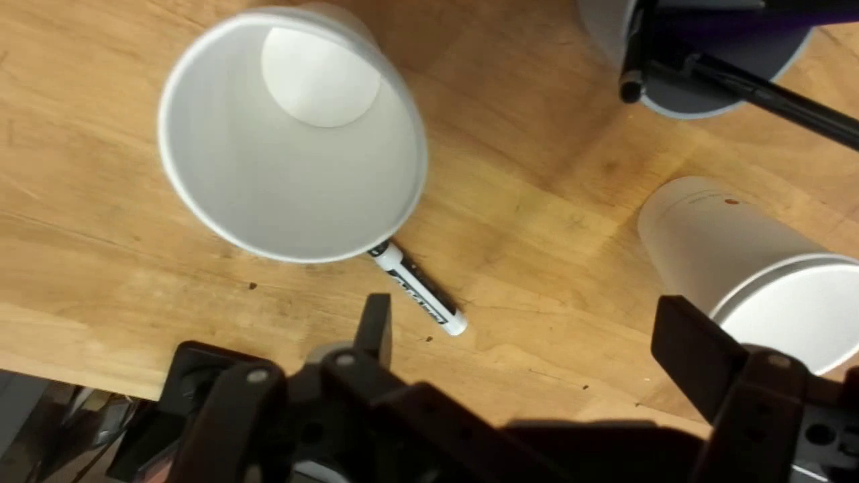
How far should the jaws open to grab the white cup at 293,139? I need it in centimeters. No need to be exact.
9 cm.
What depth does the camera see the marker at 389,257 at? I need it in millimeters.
320 mm.
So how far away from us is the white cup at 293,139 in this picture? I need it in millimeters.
250 mm.
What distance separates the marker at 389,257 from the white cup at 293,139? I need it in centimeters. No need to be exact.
10 cm.
